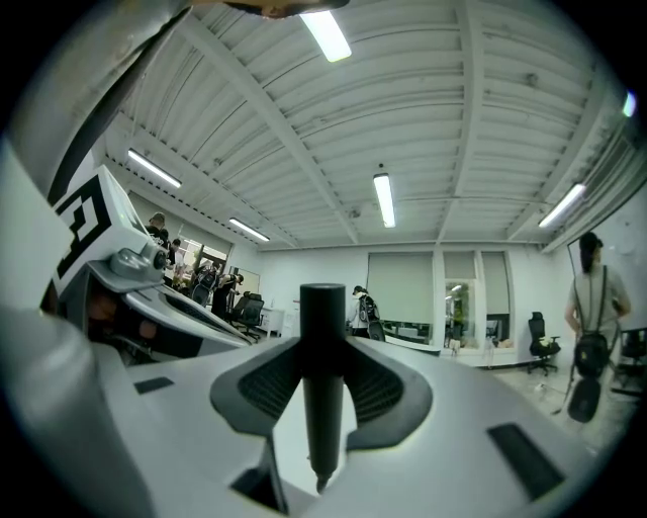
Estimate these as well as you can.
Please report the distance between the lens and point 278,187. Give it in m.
About 2.453 metres.

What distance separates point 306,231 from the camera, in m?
It's about 3.921 metres away.

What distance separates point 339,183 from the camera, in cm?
I'd say 221.1 centimetres.

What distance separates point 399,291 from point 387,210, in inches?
~78.2 inches

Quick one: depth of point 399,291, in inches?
Somewhere near 127.8 inches.

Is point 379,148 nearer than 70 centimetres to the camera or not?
no

